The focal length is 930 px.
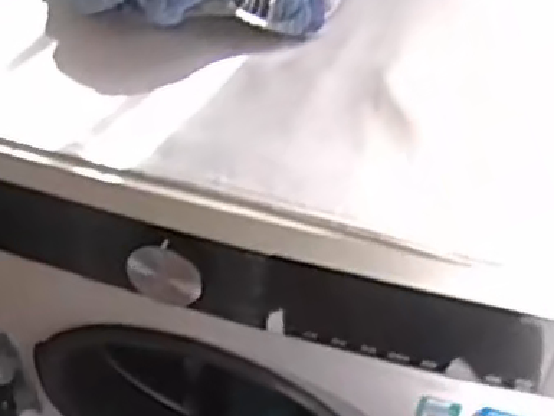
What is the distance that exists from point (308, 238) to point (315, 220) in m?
0.012

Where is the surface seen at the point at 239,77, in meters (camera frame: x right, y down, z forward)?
(-0.027, -0.094, 0.666)

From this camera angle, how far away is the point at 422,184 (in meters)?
0.620

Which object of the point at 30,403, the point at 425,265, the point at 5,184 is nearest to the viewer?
the point at 425,265

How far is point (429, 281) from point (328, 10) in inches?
9.24

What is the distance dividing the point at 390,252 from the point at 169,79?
0.203 metres

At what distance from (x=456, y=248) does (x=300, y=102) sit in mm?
152

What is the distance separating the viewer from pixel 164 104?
647 millimetres

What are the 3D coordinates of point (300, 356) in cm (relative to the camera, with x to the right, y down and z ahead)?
(1.7, 11.4, 72.4)

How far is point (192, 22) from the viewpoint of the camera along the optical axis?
2.294 feet

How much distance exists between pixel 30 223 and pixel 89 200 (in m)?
0.070

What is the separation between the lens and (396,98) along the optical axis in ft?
2.170

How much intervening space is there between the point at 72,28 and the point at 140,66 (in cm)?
7.0

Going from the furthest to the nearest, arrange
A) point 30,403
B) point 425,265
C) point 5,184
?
1. point 30,403
2. point 5,184
3. point 425,265

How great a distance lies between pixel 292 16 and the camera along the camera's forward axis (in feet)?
2.260

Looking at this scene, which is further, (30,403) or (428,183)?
(30,403)

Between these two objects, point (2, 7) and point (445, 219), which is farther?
point (2, 7)

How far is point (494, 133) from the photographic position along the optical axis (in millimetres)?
641

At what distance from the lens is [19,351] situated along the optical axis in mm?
901

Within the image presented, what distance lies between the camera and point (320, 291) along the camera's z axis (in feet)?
2.537

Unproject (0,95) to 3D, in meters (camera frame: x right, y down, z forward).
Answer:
(-0.196, -0.080, 0.650)

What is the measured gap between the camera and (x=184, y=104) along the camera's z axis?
0.649 metres
